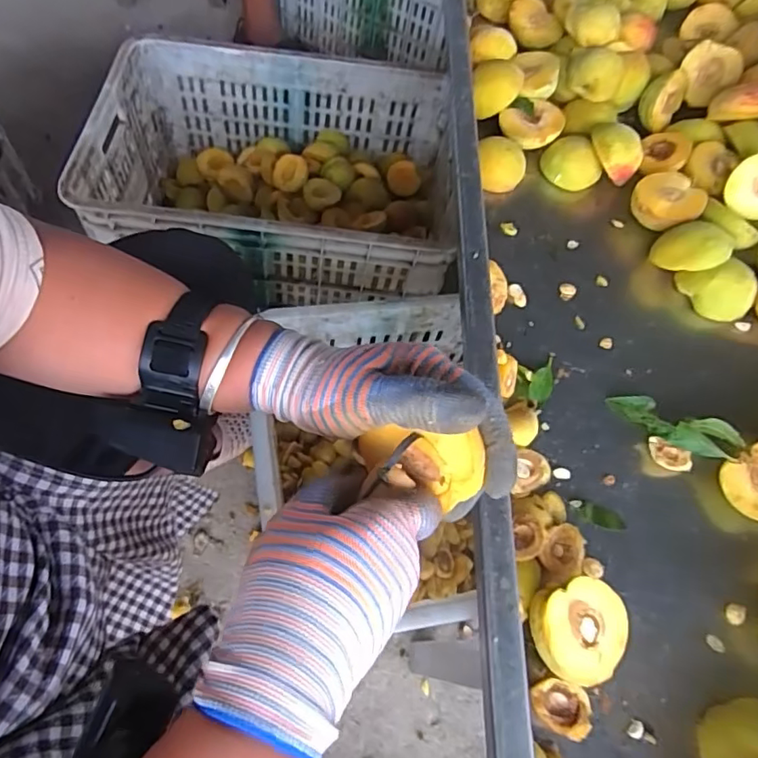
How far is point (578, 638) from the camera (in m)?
0.33
